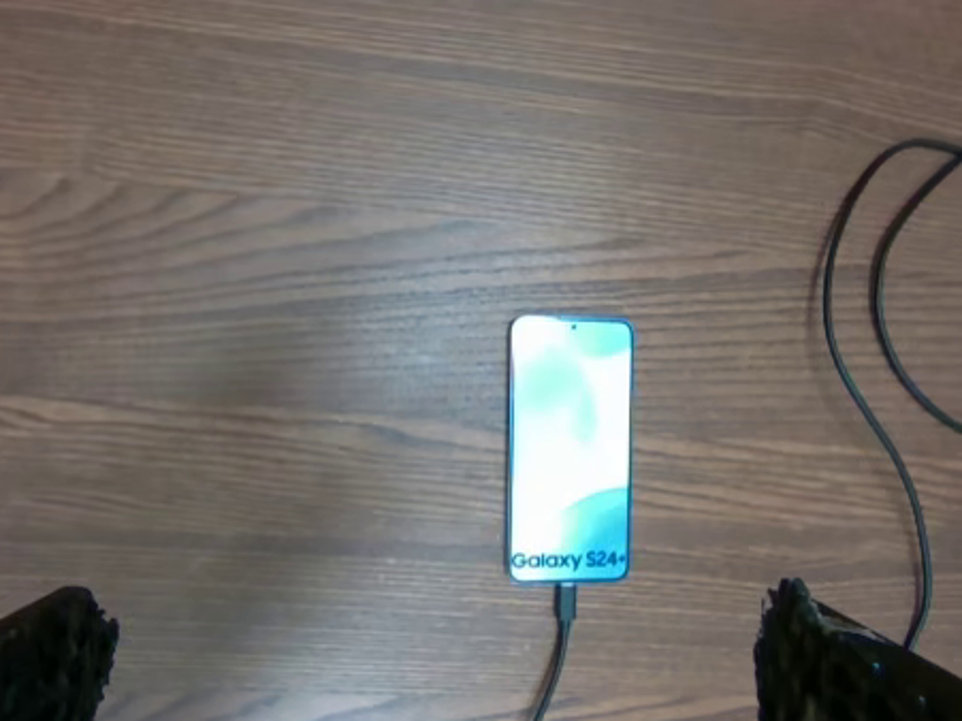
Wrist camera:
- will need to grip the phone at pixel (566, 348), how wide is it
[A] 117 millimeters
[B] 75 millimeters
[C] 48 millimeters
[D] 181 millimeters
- B
